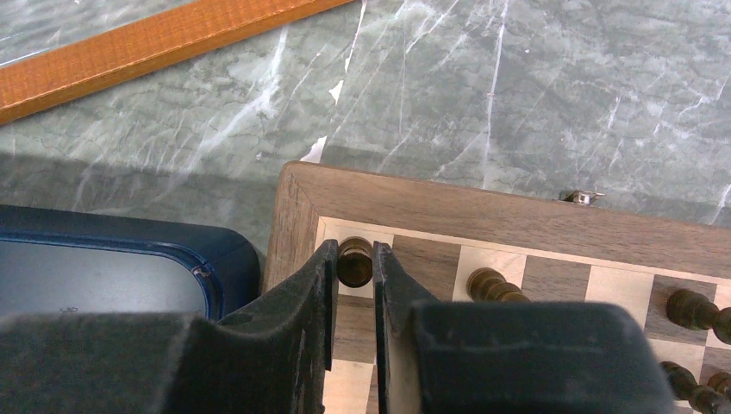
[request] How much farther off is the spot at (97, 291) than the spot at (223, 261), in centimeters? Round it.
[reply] 4 cm
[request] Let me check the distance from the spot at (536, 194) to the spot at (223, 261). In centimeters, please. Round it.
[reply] 15 cm
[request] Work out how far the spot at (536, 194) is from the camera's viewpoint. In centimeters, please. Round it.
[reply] 19 cm
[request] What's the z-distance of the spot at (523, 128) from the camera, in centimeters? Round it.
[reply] 19 cm
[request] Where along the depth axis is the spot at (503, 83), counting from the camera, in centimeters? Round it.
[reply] 19 cm
